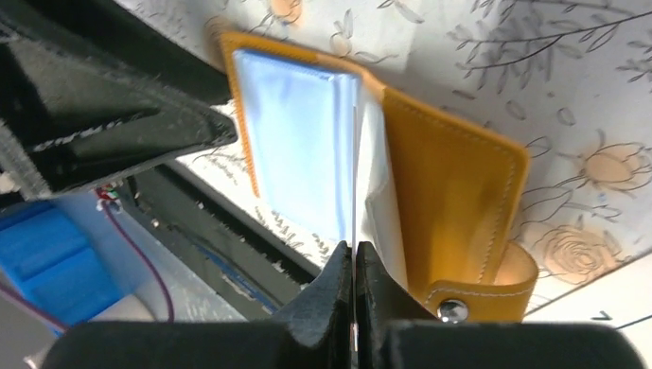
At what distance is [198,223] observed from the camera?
1.189ft

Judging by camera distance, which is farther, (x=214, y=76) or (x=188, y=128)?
(x=214, y=76)

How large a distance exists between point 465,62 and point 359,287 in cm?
8.4

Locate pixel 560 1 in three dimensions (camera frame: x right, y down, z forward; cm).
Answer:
(6.5, -5.0, 10.9)

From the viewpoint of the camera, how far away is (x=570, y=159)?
0.416ft

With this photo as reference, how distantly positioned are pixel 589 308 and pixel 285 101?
15.4 cm

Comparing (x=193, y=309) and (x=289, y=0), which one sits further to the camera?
(x=193, y=309)

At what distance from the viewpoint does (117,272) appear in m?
0.70

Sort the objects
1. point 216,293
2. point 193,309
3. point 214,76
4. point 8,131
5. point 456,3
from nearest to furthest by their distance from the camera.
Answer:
point 456,3, point 8,131, point 214,76, point 216,293, point 193,309

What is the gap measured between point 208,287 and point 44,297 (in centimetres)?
42.3

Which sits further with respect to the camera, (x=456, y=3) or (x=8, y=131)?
(x=8, y=131)

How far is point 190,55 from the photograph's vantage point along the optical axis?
0.694 ft

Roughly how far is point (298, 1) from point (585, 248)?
146 mm

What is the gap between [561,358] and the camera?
0.100 feet

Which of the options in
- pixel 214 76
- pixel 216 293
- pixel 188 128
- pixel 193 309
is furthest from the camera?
pixel 193 309

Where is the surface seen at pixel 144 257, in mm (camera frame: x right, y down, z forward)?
(-219, 89, 509)

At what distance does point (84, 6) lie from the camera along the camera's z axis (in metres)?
0.19

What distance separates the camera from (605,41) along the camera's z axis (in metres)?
0.11

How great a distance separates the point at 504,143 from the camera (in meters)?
0.13

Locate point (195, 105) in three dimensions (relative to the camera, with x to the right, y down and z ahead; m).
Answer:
(-0.057, -0.034, 0.185)

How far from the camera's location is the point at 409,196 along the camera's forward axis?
0.16 m

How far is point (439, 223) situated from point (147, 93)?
131 millimetres

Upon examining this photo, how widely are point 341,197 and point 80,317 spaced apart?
0.73 m
